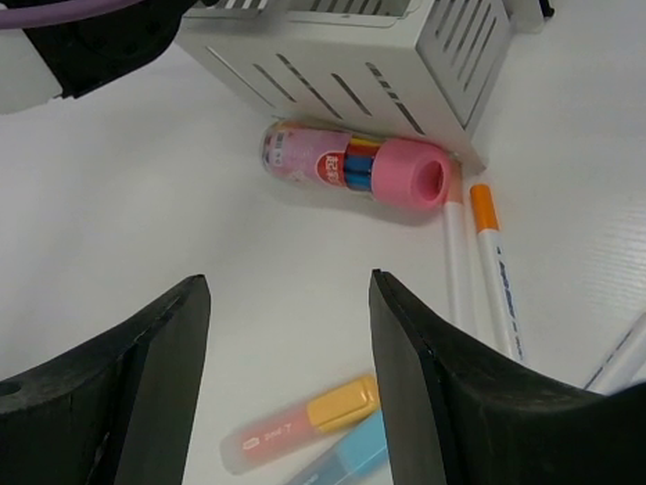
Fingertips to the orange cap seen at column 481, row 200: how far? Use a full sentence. The fingertips are 0.210 meters from the orange cap seen at column 481, row 200.
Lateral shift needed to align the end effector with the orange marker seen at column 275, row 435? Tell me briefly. Something like 0.015 meters to the left.
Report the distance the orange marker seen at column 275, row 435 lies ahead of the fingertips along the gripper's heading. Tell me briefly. 0.035 meters forward.
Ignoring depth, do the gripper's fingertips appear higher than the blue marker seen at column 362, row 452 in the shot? Yes.
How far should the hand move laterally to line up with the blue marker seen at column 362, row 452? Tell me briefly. Just about 0.036 meters to the right.
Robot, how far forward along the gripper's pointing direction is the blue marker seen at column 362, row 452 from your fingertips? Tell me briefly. Approximately 0.013 meters.
